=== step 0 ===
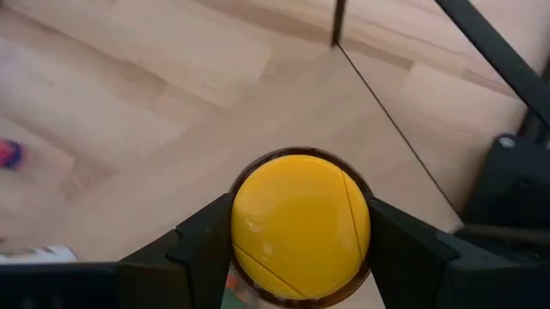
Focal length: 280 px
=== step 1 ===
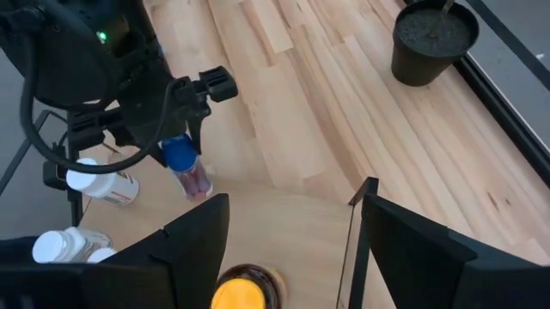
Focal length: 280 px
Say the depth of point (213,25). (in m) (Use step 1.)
~0.619 meters.

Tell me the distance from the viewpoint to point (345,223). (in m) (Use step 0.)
~0.088 meters.

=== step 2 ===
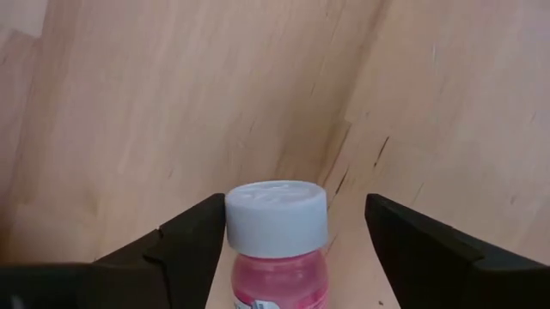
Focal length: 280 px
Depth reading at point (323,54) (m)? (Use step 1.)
~0.554 meters.

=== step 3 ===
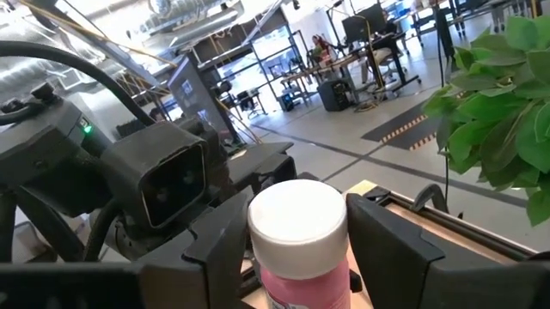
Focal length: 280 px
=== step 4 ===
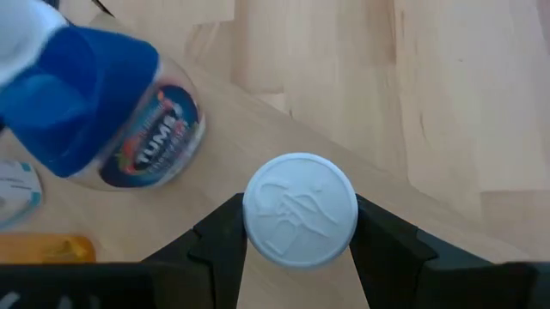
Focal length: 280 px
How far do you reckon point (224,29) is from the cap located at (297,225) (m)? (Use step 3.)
~5.880 meters.

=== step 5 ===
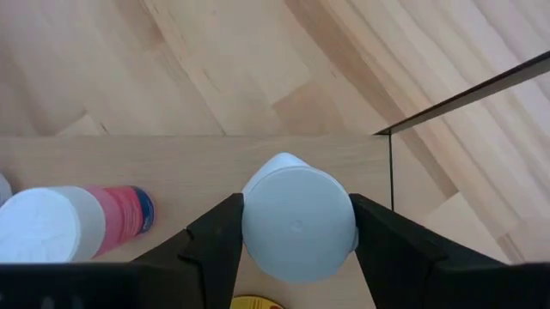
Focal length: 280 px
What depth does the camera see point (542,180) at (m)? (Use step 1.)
~0.421 meters.

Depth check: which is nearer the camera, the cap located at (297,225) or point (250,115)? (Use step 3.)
The cap located at (297,225).

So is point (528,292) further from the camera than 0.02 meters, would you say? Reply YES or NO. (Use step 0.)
YES.

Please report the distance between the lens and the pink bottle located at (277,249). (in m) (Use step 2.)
~0.087 meters.

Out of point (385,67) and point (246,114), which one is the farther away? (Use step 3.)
Point (246,114).

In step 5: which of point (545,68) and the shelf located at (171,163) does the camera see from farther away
The shelf located at (171,163).

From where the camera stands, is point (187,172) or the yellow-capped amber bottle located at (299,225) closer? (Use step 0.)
The yellow-capped amber bottle located at (299,225).

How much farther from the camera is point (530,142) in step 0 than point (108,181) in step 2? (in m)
0.117 meters.

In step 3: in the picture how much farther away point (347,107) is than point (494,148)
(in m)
~4.877 meters.

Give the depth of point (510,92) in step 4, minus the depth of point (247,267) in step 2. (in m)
0.119 meters.

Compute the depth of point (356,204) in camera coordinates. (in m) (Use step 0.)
~0.091 meters.

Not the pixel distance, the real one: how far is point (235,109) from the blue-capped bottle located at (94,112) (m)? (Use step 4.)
~0.094 meters.

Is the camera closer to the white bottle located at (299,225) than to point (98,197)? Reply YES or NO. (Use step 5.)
YES.

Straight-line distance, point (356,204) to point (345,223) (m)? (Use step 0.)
~0.007 meters.

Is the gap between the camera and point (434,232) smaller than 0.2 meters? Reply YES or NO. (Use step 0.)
YES.

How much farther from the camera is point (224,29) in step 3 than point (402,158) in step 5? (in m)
5.103 meters.

